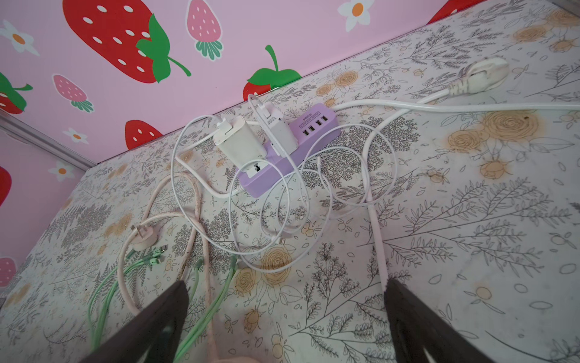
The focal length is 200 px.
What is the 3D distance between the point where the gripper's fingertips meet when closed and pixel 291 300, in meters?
0.132

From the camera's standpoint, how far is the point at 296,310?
0.200 metres

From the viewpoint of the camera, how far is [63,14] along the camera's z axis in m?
0.403

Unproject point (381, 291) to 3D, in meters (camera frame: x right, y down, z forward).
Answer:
(0.083, 0.096, 0.180)

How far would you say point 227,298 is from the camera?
0.779 feet

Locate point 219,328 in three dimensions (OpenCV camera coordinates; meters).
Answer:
(-0.073, 0.156, 0.222)

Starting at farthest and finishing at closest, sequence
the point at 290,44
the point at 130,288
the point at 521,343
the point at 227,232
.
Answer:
the point at 290,44 → the point at 130,288 → the point at 227,232 → the point at 521,343

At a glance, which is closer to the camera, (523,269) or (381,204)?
(523,269)

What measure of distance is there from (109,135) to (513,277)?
877mm

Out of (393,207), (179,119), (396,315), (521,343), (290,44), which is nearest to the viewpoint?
(396,315)

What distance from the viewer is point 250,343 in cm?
20.2

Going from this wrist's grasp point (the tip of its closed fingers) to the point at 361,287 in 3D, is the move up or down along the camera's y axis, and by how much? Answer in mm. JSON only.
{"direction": "down", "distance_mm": 46}

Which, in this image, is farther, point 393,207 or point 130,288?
point 130,288

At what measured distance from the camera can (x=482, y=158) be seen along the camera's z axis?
20.2 centimetres

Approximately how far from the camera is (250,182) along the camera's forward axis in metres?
0.278

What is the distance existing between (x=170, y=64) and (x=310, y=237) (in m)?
0.478

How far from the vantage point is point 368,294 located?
0.183 m

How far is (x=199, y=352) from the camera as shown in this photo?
0.713ft

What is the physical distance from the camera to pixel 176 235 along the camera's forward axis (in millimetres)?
332

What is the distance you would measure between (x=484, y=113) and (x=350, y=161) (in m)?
0.149

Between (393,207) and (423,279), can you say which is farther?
(393,207)

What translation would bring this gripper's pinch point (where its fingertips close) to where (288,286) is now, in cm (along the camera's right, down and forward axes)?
(0.3, 5.9, 12.1)

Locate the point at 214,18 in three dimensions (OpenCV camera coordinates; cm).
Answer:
(-13.9, -28.1, 39.1)

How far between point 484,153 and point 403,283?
147mm

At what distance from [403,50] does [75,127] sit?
2.864ft

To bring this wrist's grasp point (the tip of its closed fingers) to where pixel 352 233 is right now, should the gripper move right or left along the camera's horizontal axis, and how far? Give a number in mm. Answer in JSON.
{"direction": "right", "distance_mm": 70}

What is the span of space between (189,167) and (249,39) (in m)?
0.269
